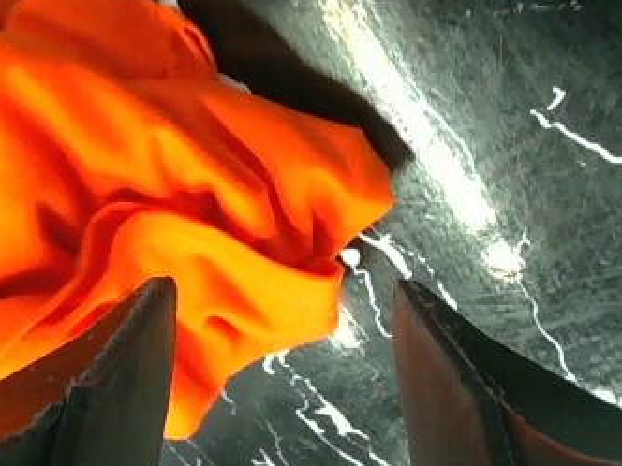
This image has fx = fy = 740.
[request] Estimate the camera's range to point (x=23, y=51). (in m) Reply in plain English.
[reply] 0.185m.
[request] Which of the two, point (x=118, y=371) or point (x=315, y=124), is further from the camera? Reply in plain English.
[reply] That's point (x=315, y=124).
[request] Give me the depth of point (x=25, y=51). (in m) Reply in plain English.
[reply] Around 0.185m.
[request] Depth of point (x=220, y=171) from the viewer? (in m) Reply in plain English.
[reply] Around 0.192m.
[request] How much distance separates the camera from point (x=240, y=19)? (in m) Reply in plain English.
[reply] The depth is 0.218m.
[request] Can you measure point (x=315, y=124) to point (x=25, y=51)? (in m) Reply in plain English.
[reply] Roughly 0.080m in a straight line.
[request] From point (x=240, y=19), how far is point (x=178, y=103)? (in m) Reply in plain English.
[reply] I'd say 0.039m.
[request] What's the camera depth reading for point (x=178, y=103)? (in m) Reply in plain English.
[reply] Somewhere near 0.197m.
